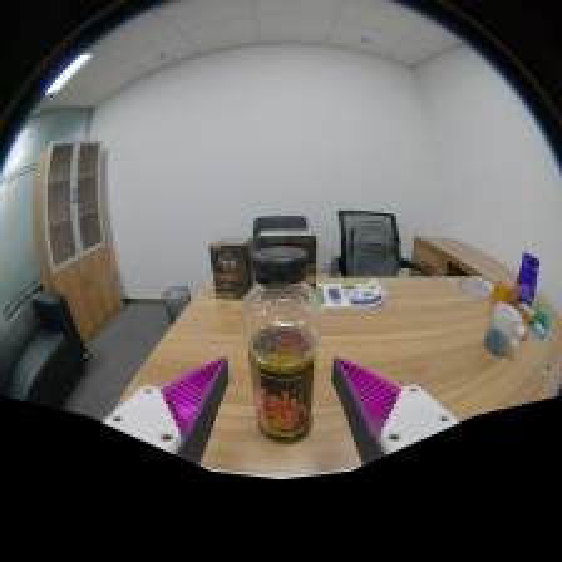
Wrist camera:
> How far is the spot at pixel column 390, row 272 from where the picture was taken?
1.22 m
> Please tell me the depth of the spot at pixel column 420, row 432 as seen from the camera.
0.05 m
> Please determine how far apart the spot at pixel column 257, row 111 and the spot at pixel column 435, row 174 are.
1.64 m
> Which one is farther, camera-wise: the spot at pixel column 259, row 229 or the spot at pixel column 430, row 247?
the spot at pixel column 259, row 229
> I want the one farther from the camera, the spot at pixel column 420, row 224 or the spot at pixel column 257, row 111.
the spot at pixel column 420, row 224
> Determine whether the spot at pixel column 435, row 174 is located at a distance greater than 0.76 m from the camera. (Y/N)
Y
